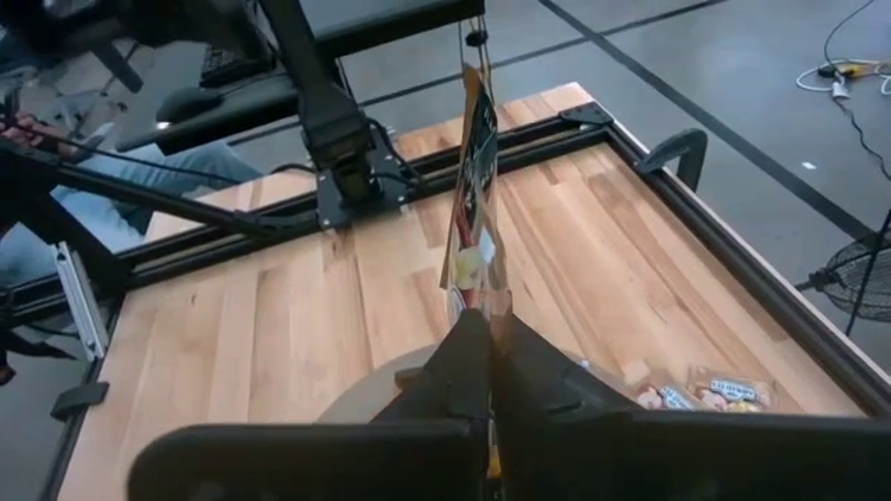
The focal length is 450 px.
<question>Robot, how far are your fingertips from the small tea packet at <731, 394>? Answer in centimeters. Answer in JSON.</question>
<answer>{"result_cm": 37}</answer>
